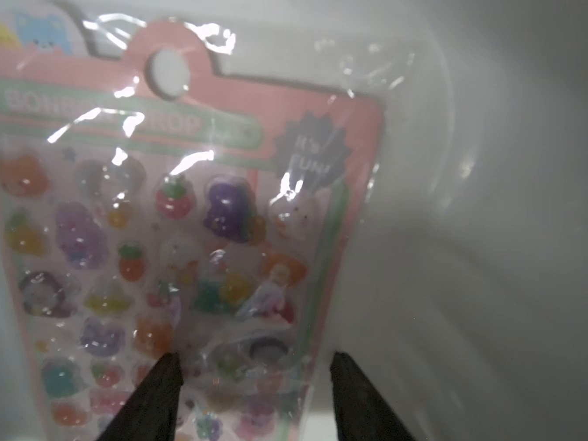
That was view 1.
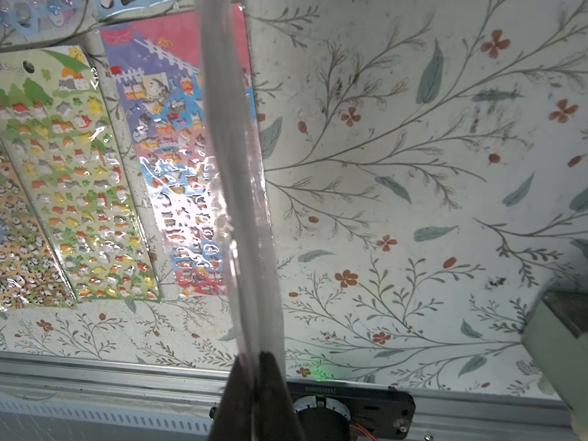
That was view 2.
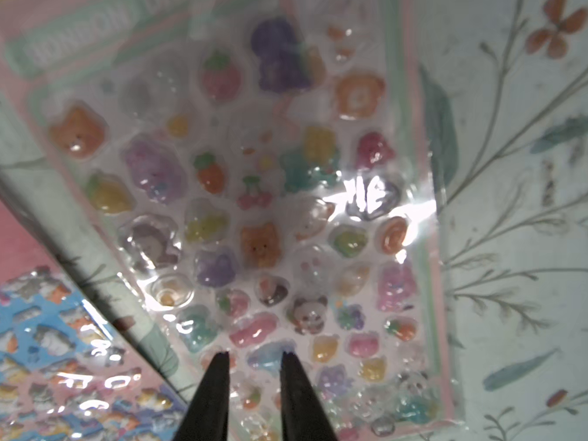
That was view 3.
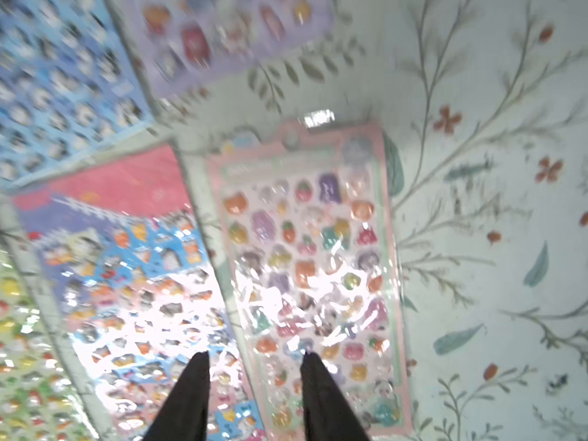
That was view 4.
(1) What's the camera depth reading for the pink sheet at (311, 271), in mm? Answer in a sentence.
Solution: The z-distance from the camera to the pink sheet at (311, 271) is 178mm.
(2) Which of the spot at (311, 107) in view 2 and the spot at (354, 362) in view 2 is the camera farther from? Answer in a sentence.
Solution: Comparing the spot at (354, 362) in view 2 and the spot at (311, 107) in view 2, the more distant object is the spot at (354, 362) in view 2.
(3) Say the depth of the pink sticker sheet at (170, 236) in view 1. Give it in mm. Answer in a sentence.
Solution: From where the picture was taken, the pink sticker sheet at (170, 236) in view 1 is about 81mm away.
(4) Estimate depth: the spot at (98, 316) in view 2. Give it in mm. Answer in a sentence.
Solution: The spot at (98, 316) in view 2 is at a depth of 308mm.
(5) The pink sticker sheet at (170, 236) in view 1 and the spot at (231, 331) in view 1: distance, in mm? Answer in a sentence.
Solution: The vector from the pink sticker sheet at (170, 236) in view 1 to the spot at (231, 331) in view 1 has a length of 36mm.
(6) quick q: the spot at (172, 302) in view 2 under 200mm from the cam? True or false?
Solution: false
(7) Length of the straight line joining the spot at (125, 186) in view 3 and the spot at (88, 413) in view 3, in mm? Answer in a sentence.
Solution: Going straight from the spot at (125, 186) in view 3 to the spot at (88, 413) in view 3 covers 96mm.
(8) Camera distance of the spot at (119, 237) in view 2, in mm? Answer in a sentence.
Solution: The spot at (119, 237) in view 2 has a depth from the camera of 254mm.
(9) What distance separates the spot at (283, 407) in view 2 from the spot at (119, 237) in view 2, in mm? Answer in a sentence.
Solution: The real-world distance between the spot at (283, 407) in view 2 and the spot at (119, 237) in view 2 is approximately 242mm.
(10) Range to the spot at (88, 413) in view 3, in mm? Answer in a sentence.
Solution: The spot at (88, 413) in view 3 is at a depth of 113mm.
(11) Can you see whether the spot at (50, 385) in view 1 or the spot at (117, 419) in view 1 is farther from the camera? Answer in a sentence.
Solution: Out of the spot at (50, 385) in view 1 and the spot at (117, 419) in view 1, the one further from the camera is the spot at (50, 385) in view 1.
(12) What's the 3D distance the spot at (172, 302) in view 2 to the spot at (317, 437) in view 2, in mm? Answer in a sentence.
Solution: The direct distance between the spot at (172, 302) in view 2 and the spot at (317, 437) in view 2 works out to 265mm.
